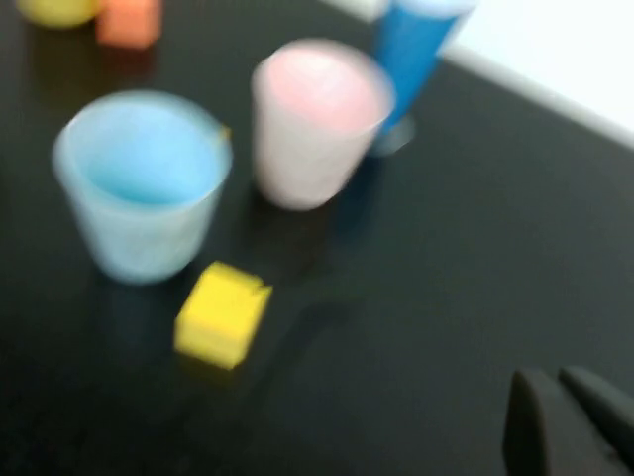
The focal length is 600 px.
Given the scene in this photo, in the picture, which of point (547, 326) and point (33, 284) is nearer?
point (33, 284)

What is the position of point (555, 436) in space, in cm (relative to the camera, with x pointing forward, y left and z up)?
(8.8, -3.6, -2.8)

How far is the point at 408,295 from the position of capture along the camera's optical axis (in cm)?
40.5

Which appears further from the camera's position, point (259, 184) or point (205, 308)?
point (259, 184)

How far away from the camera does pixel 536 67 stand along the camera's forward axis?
1.909ft

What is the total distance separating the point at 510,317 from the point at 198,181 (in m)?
0.231

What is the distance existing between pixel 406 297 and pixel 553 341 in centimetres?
10.6

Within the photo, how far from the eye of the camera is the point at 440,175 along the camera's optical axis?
0.482m

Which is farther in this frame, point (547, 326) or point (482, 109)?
point (482, 109)

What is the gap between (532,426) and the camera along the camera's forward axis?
9.2 centimetres

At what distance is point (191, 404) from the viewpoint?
0.324 metres

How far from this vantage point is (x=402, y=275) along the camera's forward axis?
0.413m

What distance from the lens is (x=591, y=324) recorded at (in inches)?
16.94

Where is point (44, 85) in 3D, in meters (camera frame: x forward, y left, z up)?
(0.431, 0.189, 0.114)

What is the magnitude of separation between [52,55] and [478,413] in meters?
0.392

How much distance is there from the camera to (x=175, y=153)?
0.352 m

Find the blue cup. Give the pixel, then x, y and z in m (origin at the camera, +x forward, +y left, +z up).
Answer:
(145, 183), at (0.367, 0.100, 0.037)

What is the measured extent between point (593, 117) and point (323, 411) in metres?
0.418
